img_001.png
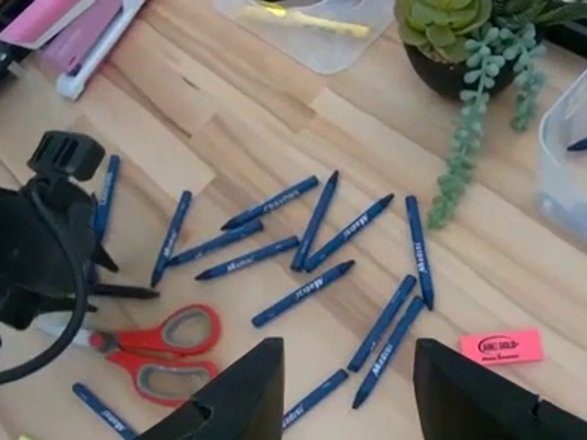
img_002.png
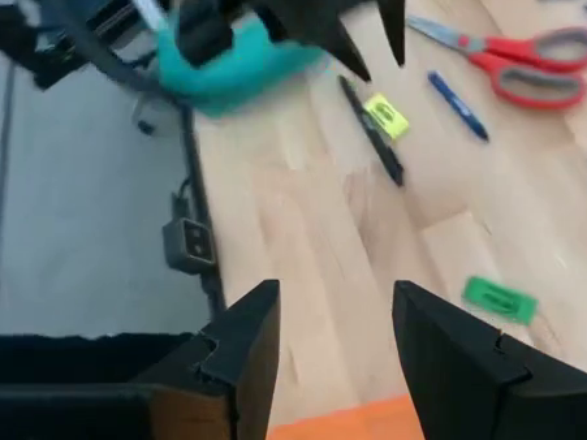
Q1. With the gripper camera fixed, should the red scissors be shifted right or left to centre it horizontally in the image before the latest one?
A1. right

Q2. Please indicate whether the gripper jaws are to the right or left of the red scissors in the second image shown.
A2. left

